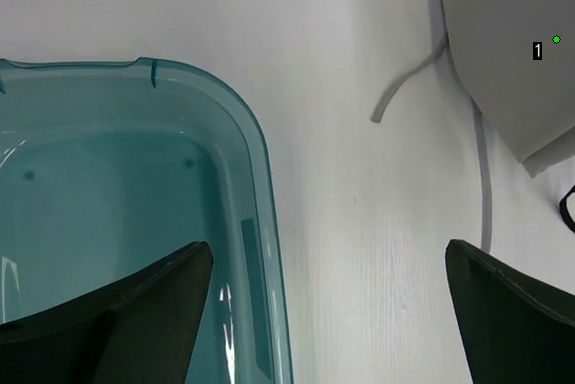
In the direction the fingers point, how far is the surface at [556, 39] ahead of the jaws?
Looking down the gripper's axis, the fingertips are behind the surface at [556, 39] by 21.7 centimetres.

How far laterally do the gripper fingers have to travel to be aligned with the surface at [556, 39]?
Relative to the jaws, the side-to-side position of the surface at [556, 39] is 17.7 centimetres right.

